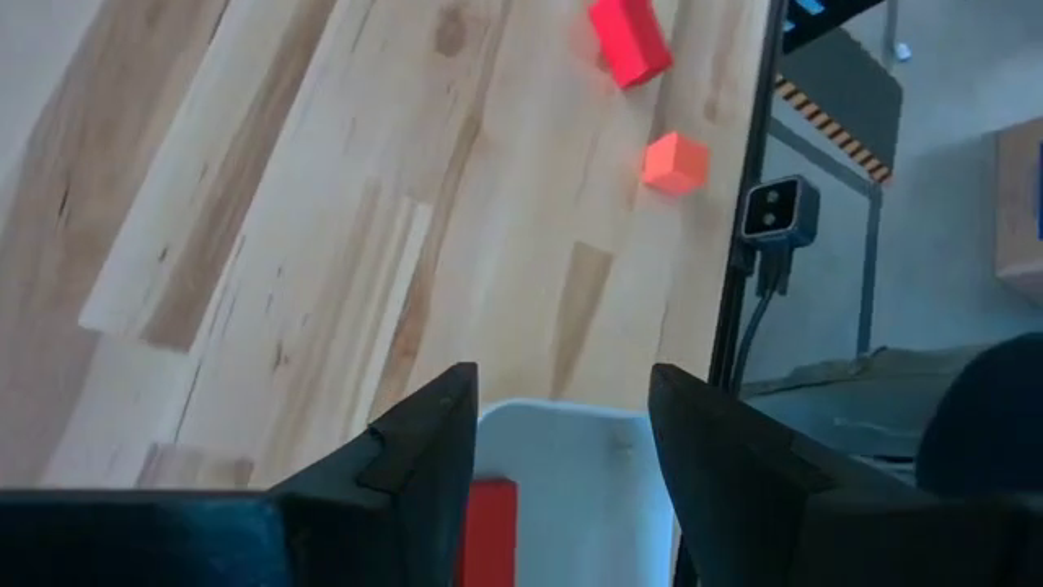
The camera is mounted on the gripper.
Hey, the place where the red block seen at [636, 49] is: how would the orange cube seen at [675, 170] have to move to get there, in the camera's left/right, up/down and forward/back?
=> Left: 26 mm, then up: 81 mm, then back: 1 mm
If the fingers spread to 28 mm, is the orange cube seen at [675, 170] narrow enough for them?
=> No
